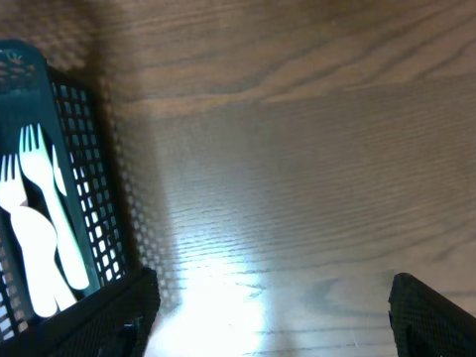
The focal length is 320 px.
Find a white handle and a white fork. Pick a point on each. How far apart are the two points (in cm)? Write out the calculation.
White handle: pixel (70, 256), depth ≈ 30.0 cm
White fork: pixel (33, 153), depth ≈ 28.2 cm
Offset across the image ≈ 9.8 cm
Depth offset = 30.0 − 28.2 = 1.8 cm
Total distance = √(offset across the image² + depth offset²) = √(9.8² + 1.8²) = 10.0 cm
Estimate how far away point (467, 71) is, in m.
0.294
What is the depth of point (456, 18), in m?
0.286
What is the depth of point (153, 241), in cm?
31.3
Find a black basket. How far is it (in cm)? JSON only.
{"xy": [15, 93], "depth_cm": 28.3}
